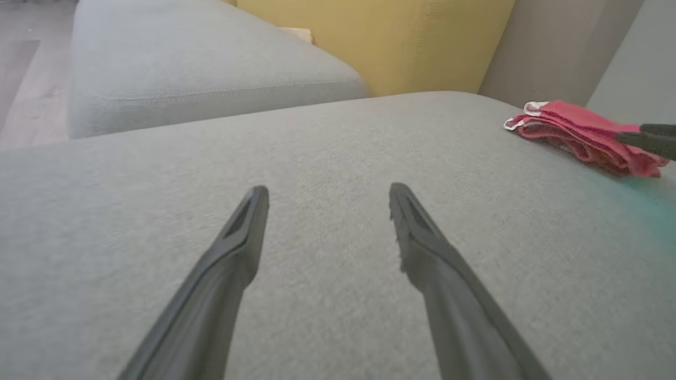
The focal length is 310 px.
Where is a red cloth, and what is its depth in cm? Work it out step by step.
Location: (560, 123)
Endpoints: (580, 159), (597, 114)
Apparent size = sqrt((597 - 580)^2 + (159 - 114)^2) = 48 px
True size ≈ 5.7 cm
Depth = focal length * true size / apparent size = 310 * 5.7 / 48 = 36.8 cm
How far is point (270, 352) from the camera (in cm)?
13.6
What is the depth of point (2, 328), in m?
0.12
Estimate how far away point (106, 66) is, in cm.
49.6
